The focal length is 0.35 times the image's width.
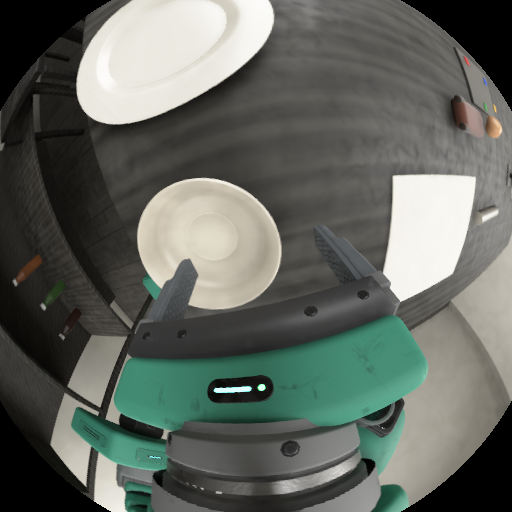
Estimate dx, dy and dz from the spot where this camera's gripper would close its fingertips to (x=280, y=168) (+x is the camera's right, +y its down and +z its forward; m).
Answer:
(0.030, -0.090, 0.020)

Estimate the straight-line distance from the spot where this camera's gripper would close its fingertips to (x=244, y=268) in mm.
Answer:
68

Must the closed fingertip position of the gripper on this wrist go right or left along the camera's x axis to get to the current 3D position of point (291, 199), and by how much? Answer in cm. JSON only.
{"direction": "right", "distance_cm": 4.4}

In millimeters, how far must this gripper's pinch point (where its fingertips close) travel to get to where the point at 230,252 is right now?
69

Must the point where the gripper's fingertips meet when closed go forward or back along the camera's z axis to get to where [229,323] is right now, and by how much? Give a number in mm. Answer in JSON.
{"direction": "back", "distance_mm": 91}

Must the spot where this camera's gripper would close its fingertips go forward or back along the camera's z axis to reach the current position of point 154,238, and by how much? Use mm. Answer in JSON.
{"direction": "forward", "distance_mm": 24}

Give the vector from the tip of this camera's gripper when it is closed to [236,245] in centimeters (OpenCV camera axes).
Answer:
(-2.0, -0.9, 5.8)

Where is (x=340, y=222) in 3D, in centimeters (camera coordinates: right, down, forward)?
(10.8, -4.3, 20.7)

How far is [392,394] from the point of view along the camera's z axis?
0.025 meters

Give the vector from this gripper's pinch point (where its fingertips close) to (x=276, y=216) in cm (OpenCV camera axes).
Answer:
(2.7, -4.2, 4.9)

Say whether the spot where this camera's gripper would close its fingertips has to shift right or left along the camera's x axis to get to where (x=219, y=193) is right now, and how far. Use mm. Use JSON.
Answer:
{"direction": "left", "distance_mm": 33}

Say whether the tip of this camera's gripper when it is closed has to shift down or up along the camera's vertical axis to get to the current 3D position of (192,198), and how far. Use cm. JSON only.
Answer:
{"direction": "up", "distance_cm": 5.6}

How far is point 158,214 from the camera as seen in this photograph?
0.529ft

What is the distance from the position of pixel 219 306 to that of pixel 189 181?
14.4 cm

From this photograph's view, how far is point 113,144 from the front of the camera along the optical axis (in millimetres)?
137

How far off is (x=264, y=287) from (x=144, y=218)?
0.143 meters

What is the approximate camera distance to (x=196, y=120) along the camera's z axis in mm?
140

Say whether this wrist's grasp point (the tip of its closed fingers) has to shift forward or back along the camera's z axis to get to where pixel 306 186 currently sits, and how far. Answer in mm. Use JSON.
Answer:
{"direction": "forward", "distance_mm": 31}

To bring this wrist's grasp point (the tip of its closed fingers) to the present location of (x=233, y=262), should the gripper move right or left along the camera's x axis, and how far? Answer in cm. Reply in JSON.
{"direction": "left", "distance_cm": 2.5}

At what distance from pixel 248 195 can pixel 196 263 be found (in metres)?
0.121
